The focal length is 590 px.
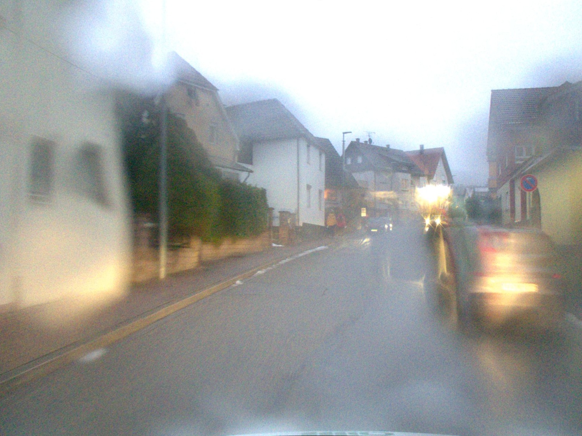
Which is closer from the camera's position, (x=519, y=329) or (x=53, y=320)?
(x=53, y=320)

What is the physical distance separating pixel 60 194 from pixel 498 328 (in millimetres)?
7224

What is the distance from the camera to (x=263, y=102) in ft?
131

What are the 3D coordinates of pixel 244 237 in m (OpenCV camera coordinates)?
(-1.67, 0.69, 21.46)

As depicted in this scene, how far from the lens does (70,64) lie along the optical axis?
9970mm

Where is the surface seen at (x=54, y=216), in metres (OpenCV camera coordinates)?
(-3.73, -0.03, 9.45)

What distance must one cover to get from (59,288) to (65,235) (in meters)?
0.81

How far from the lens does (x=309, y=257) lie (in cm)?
2269

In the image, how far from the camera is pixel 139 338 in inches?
298

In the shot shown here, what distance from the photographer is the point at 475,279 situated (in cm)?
915

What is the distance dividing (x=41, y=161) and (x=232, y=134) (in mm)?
25005

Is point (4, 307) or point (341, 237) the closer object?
point (4, 307)

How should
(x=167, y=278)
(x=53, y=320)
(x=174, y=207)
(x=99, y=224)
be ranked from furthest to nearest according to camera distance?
(x=174, y=207)
(x=167, y=278)
(x=99, y=224)
(x=53, y=320)

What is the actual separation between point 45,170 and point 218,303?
356 cm

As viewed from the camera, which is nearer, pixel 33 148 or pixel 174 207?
pixel 33 148

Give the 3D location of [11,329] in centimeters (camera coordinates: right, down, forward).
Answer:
(-366, 140, 788)

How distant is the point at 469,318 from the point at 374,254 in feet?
50.2

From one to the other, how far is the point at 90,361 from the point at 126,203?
13.1 m

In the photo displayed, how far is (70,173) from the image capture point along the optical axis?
995 cm

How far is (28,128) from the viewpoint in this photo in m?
8.81

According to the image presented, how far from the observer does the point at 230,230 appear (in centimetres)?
1967

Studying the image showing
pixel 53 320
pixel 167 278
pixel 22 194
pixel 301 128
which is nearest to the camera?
pixel 53 320

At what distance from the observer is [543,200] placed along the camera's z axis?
24.4 meters
